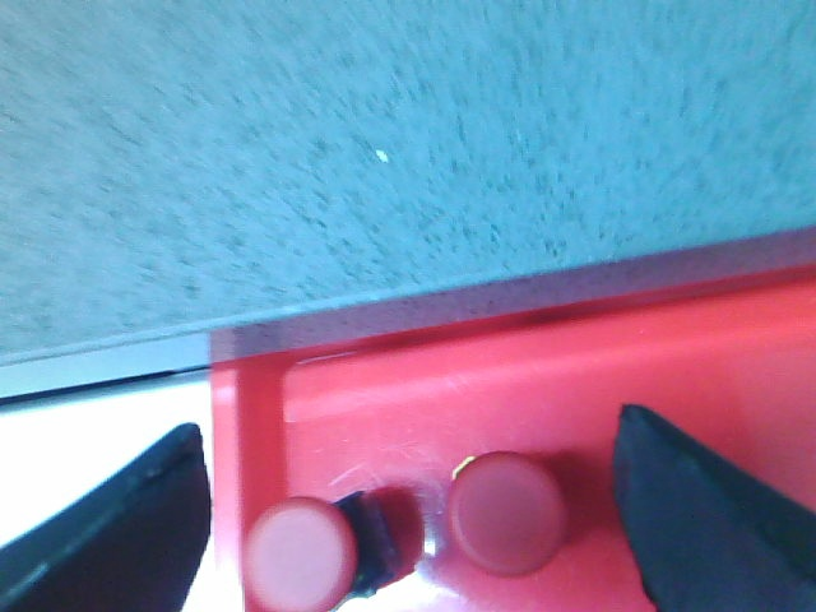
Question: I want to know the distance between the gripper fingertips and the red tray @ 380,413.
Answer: ~16.9 cm

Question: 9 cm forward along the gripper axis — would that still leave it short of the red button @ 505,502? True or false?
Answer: False

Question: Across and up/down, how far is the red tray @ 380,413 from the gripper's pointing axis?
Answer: 1.5 cm left; 8.1 cm down

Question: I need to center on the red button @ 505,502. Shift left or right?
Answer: Right

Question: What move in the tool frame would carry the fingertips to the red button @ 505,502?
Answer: 2.7 cm right; 5.7 cm down; 5.9 cm forward

